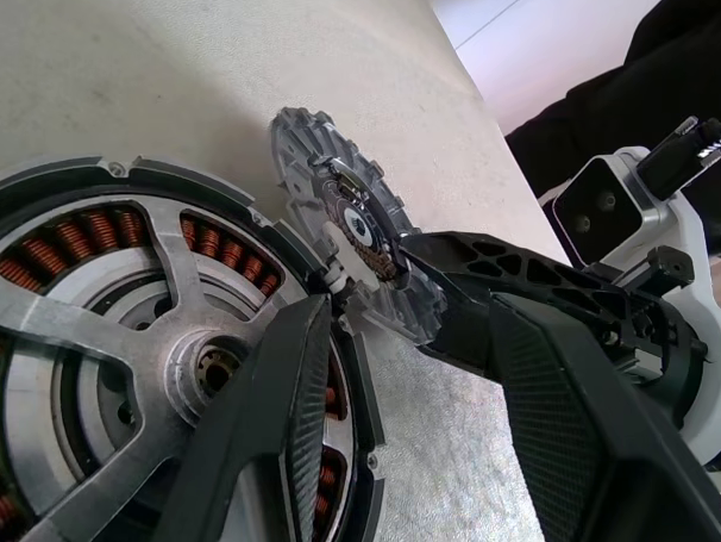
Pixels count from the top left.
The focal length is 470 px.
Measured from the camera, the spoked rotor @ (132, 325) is 4in away.
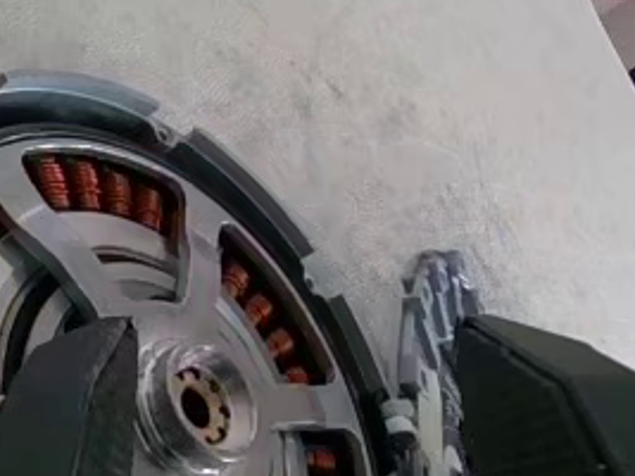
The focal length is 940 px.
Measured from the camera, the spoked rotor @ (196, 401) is 5in away.
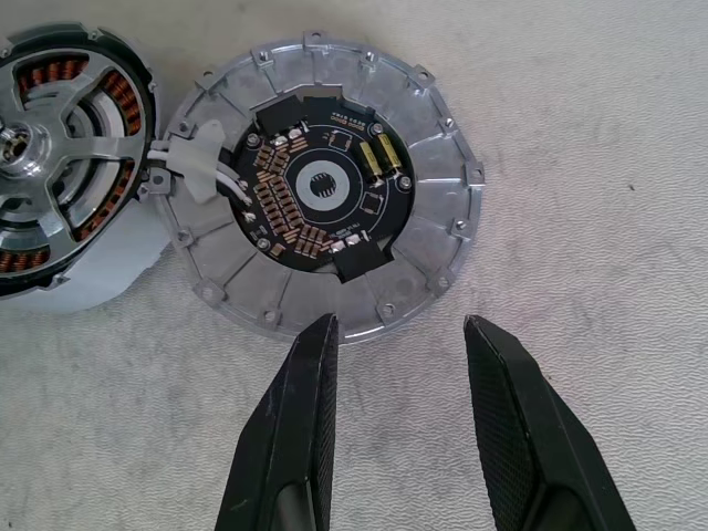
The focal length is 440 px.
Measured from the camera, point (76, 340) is 6in away.
